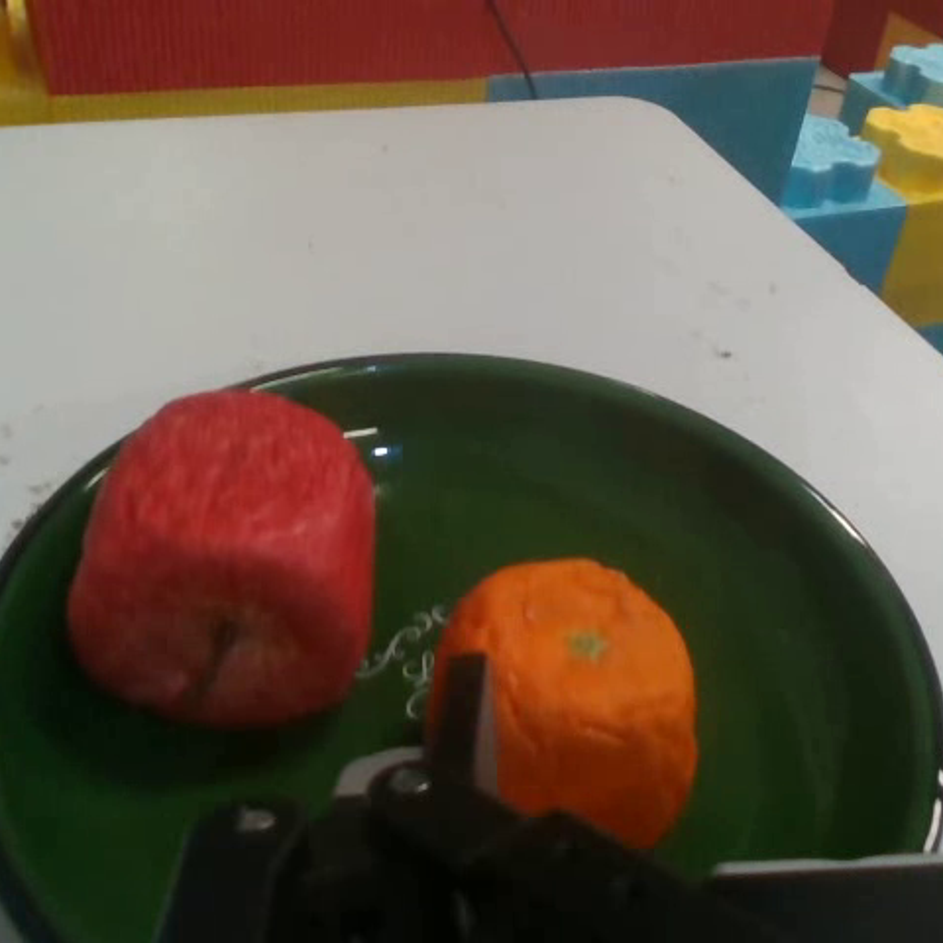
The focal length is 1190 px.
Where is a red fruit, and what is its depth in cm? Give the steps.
Pixel: (221, 604)
Opposite edges: (193, 721), (274, 395)
Size in the image = √((274 - 193)² + (721 - 395)²) = 336 px
Actual size ≈ 7.7 cm
Distance = focal length × actual size / size in the image = 1190 × 7.7 / 336 = 27.3 cm
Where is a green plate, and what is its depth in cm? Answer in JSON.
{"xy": [499, 460], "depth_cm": 35.8}
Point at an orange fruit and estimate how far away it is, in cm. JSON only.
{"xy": [592, 668], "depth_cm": 24.6}
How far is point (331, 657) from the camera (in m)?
0.27
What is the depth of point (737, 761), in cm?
29.0
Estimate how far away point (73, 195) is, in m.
0.47
